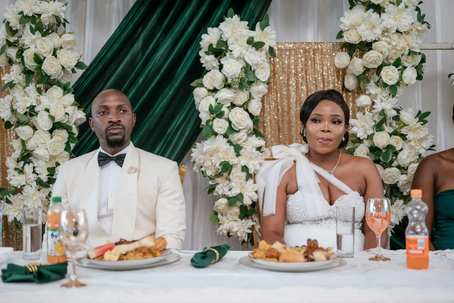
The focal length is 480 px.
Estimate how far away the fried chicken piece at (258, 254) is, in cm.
178.4
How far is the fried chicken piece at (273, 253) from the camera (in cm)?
174.9
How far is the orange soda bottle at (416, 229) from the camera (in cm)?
176.5
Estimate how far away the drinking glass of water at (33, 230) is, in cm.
190.6
